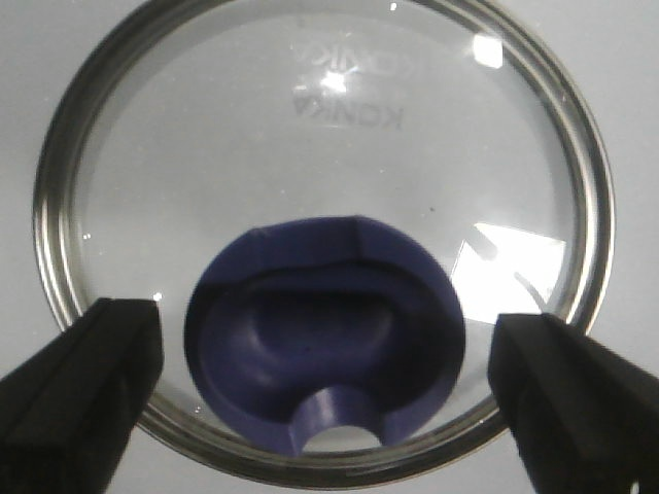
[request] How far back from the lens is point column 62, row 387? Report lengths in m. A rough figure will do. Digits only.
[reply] 0.08
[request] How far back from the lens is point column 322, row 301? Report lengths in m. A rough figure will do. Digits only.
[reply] 0.11
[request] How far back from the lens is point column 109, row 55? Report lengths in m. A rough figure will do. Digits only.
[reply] 0.14
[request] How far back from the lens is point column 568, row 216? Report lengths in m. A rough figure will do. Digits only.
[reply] 0.16
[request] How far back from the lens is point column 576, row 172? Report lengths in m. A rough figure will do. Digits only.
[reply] 0.15
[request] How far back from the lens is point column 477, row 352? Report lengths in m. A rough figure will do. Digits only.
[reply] 0.17
